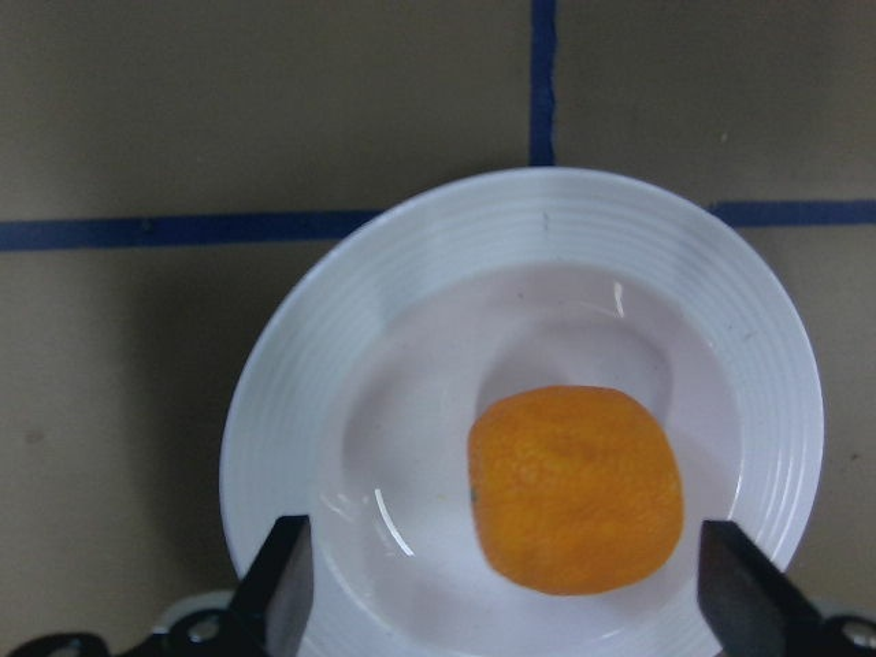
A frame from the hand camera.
- the orange seen at 575,489 aperture needed (inches): 2.6
